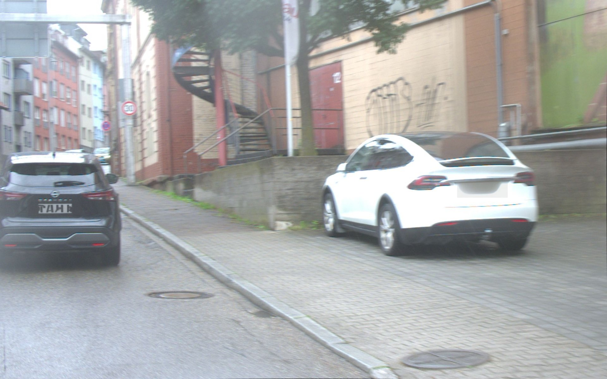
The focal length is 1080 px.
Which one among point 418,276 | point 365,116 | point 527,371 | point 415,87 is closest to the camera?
point 527,371

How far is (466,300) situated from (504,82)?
13837mm

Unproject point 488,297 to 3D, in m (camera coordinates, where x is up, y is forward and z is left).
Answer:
(-1.19, 11.64, -2.01)

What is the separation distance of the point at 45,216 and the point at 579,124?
12.7m

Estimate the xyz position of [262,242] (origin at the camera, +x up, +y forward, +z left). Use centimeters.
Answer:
(-97, 1854, 66)

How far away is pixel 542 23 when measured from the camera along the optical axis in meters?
23.4

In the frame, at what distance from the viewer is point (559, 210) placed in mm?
20222

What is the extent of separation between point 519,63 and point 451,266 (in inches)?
416

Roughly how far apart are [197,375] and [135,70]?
45.4m

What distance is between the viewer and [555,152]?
22158 millimetres

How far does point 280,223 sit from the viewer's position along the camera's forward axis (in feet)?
63.0

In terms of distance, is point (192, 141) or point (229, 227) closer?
point (229, 227)

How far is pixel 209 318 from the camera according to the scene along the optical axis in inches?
438

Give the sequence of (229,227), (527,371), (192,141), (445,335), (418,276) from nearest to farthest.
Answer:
(527,371) < (445,335) < (418,276) < (229,227) < (192,141)

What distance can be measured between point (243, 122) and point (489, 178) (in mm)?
20168

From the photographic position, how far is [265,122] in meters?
35.3

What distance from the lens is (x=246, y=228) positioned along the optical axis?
21392mm

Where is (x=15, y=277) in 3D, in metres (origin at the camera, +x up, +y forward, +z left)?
(-1.21, 14.36, 3.79)

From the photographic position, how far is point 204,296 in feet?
43.2

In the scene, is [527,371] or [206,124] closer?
[527,371]

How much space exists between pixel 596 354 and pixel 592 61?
14447 mm

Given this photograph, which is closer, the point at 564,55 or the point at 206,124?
the point at 564,55

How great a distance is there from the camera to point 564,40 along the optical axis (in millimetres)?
22927
